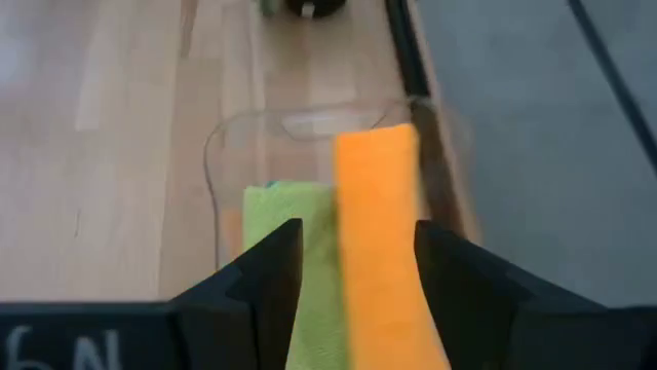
Robot self-check: advance 6 centimetres in gripper direction; still short of the green towel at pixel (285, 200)? (Y/N)
Answer:
Y.
need to line the fingers up with the green towel, which way, left or right?
Answer:
left
